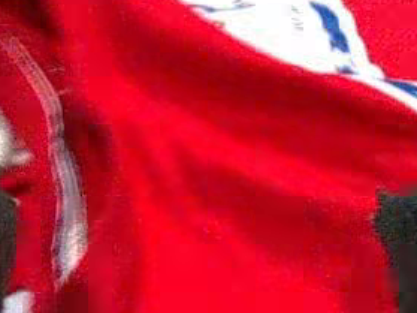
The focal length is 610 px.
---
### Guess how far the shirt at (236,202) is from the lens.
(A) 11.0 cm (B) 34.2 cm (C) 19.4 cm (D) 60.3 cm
(C) 19.4 cm

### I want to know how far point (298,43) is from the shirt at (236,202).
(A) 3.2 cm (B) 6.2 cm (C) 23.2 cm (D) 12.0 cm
(D) 12.0 cm

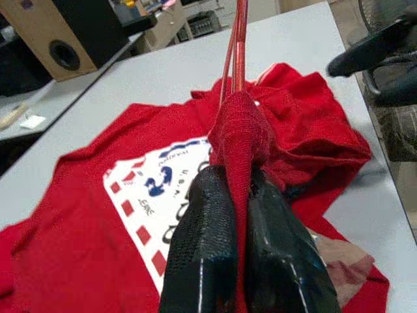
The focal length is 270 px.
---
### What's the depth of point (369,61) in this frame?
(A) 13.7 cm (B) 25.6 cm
(B) 25.6 cm

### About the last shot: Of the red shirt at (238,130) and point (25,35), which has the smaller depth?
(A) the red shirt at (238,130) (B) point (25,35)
(A) the red shirt at (238,130)

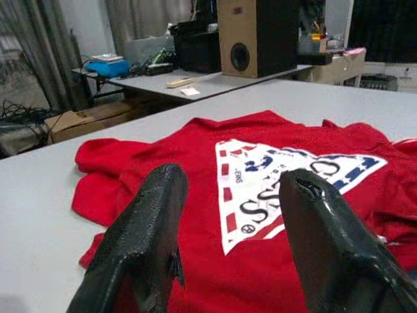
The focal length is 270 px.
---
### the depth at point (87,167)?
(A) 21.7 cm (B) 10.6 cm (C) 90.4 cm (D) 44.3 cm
(D) 44.3 cm

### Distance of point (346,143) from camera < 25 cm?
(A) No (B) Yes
(A) No

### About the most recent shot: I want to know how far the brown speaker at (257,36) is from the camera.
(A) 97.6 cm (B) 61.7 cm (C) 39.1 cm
(A) 97.6 cm

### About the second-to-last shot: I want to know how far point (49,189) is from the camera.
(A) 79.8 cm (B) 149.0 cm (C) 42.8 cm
(C) 42.8 cm

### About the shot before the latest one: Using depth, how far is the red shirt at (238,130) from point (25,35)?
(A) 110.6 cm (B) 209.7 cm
(A) 110.6 cm

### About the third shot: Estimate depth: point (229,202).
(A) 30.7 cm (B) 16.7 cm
(A) 30.7 cm

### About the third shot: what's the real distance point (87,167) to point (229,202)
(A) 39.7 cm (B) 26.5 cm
(B) 26.5 cm

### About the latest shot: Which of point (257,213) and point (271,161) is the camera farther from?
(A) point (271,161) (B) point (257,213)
(A) point (271,161)

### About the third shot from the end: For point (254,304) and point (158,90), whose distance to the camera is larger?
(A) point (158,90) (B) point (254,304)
(A) point (158,90)

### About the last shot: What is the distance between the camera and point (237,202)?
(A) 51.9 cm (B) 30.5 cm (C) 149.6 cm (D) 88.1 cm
(B) 30.5 cm

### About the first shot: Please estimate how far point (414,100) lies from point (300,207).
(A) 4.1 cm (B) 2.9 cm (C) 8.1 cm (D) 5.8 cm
(D) 5.8 cm

